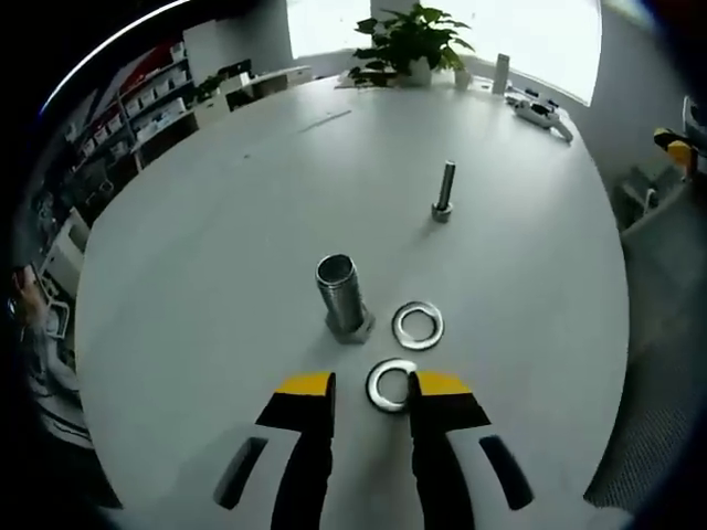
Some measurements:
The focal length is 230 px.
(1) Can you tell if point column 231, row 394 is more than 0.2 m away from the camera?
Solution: No
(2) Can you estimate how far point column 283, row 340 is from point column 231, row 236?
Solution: 0.135 m
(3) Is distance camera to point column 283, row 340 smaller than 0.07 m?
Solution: No
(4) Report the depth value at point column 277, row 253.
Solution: 0.199 m
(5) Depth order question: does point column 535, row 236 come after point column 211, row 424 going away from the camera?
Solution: Yes
